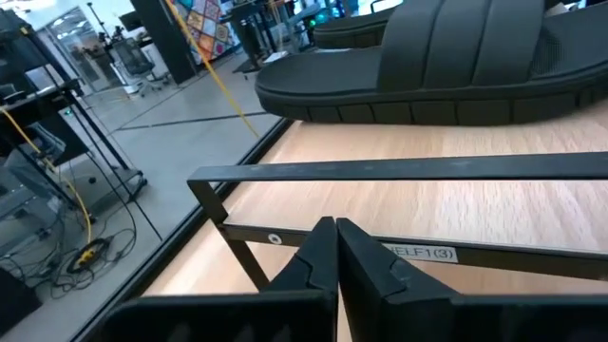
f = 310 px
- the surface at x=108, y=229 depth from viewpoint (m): 2.425
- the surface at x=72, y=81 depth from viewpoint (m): 2.336
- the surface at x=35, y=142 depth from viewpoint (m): 2.483
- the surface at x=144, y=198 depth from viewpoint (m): 2.668
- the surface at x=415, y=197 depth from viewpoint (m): 0.142
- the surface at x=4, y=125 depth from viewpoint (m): 2.206
